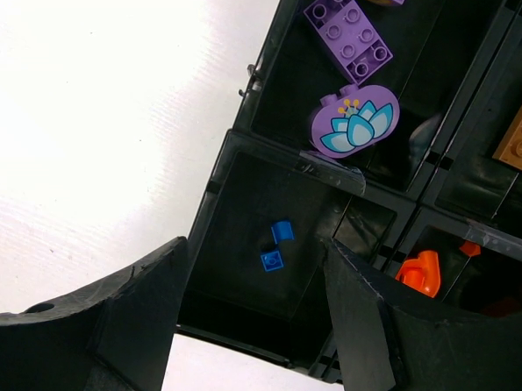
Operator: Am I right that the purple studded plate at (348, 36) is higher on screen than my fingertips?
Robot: Yes.
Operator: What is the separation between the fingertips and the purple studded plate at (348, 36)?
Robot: ~170 mm.
